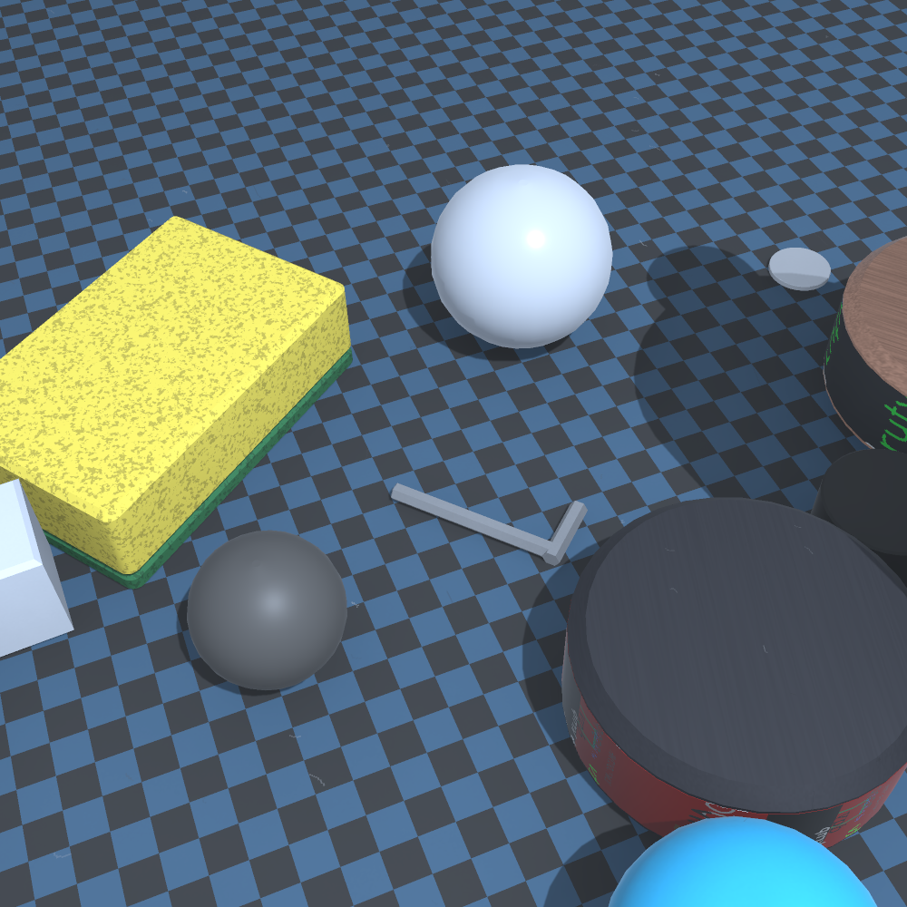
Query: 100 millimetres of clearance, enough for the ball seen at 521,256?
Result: Yes.
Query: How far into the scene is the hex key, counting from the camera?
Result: The hex key has a depth from the camera of 334 millimetres.
